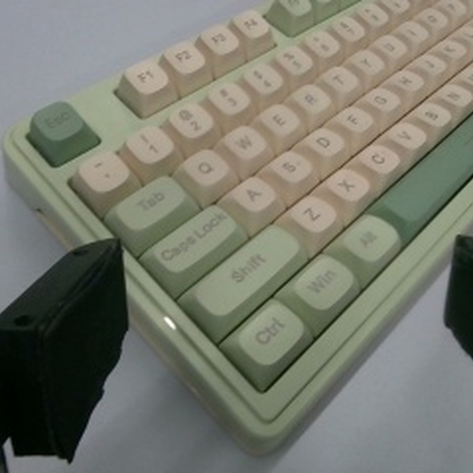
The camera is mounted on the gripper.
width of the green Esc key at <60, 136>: 1.8 cm
